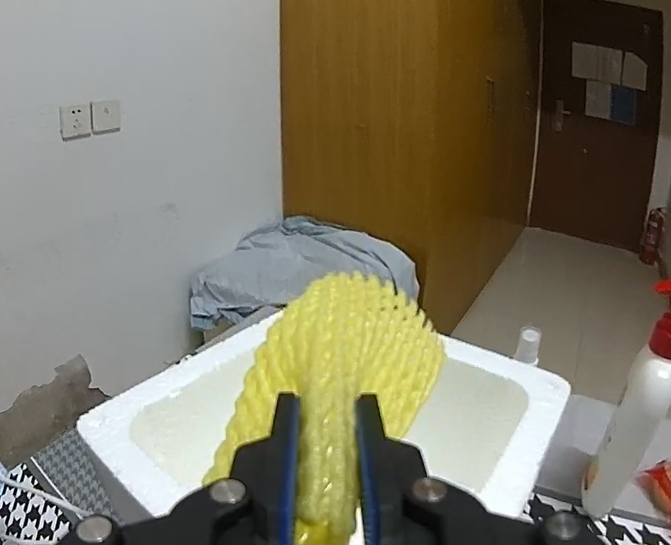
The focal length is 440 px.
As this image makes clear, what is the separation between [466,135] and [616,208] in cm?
237.8

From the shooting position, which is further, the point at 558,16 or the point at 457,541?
the point at 558,16

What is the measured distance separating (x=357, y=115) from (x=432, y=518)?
4.699ft

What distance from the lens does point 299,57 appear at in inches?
55.71

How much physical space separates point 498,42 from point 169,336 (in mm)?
1893

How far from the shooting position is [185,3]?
1.05 m

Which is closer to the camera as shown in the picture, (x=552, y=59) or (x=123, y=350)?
(x=123, y=350)

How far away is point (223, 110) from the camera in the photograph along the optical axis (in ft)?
4.26

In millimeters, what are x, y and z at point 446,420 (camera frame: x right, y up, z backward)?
(63, -84, -235)

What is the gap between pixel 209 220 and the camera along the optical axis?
1.36m

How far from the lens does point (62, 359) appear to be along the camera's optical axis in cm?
99.6

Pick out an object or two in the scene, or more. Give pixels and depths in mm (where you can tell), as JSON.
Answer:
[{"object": "white pump bottle", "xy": [634, 414], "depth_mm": 243}, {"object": "open white foam box", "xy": [511, 472], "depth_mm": 148}, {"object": "yellow foam fruit net", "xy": [346, 350]}]

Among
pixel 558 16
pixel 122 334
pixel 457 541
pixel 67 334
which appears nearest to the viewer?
pixel 457 541

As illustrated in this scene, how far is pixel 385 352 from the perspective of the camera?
14.3 cm

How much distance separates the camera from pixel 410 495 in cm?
7.3

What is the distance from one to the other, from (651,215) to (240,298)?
10.760 feet

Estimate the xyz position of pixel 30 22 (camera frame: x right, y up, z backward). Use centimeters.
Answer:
(-69.0, 58.6, -70.5)

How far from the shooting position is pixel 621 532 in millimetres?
254
